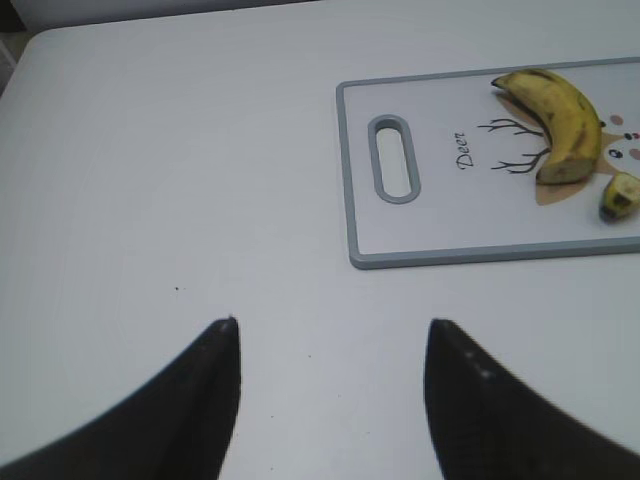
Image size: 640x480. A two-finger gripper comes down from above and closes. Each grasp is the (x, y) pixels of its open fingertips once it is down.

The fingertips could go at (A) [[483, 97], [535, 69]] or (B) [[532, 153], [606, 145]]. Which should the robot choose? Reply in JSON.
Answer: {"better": "B", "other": "slips"}

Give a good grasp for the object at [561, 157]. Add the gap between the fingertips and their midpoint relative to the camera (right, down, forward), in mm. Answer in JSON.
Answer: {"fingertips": [[513, 119], [613, 137]], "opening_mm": 82, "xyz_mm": [212, -86, 437]}

